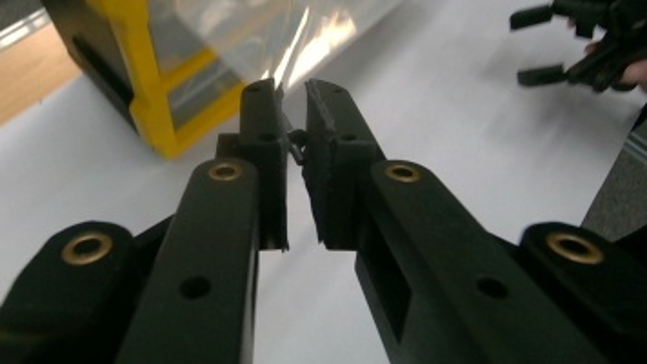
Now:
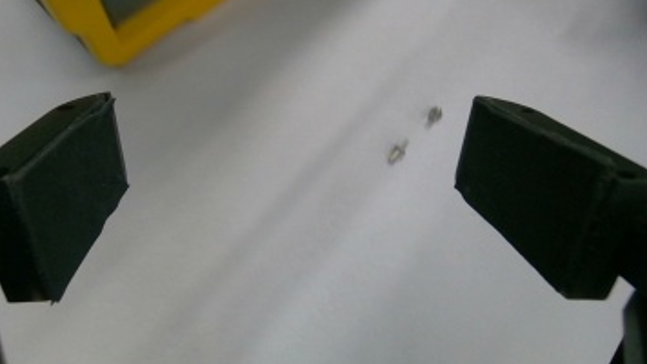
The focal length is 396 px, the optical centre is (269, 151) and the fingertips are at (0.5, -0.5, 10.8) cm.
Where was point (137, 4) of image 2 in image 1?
[190, 113]
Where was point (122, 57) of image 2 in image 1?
[177, 153]
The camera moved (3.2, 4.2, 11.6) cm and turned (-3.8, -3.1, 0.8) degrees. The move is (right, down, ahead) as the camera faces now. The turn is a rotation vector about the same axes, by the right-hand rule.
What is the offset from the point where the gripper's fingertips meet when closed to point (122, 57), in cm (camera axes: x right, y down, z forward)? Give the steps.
Same point in image 1: (177, 153)
Lens distortion: small
Corrected for the turn = (177, 153) rotated by (3.8, 3.1, -0.8) degrees = (199, 128)
Disparity in x = 199 - 122 = 77 px
Pixels from centre = 199 - 269 = -70 px
Depth = (focal length · move right - pixels from centre · move ahead) / disparity = (396 · 3.2 - (-70) · 11.6) / 77 = (1267.2 - (-812)) / 77 = 2079.2 / 77 = 27.0 cm
Right of the camera = (x - centre x) · depth / focal length = (122 - 269) · 27.0 / 396 = -10.0 cm
Down from the camera = (y - centre y) · depth / focal length = (57 - 151) · 27.0 / 396 = -6.4 cm
From the fingertips = (right, down, depth) - fingertips = (-10.0, -6.4, 27.0) - (0.5, -0.5, 10.8) = (-10.5, -5.9, 16.2) cm
Between the fingers? no
